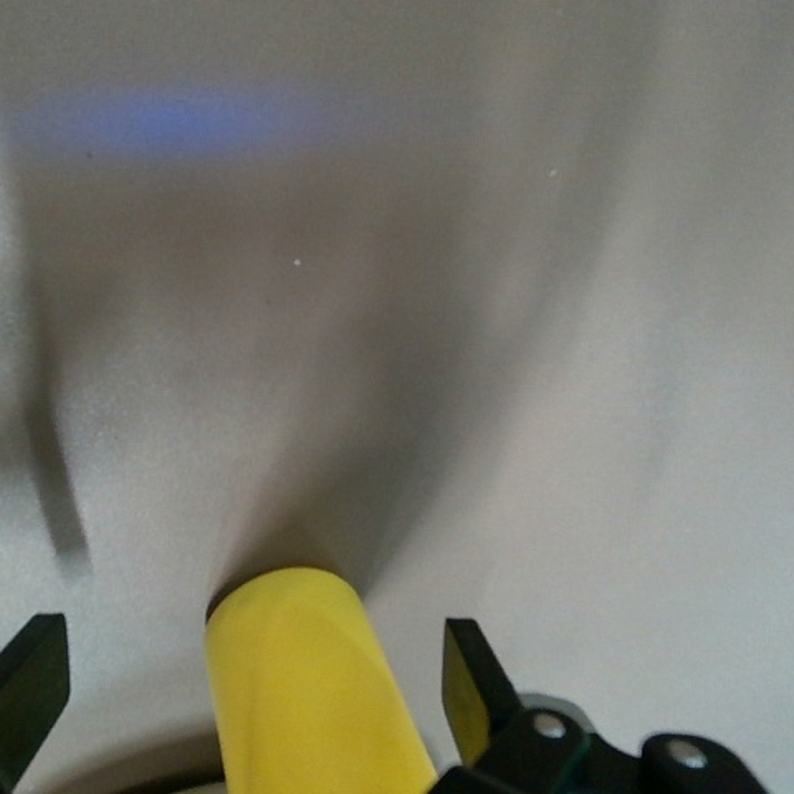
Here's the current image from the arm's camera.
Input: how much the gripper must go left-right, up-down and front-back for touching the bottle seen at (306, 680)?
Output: Right 1.1 cm; down 0.1 cm; back 2.1 cm
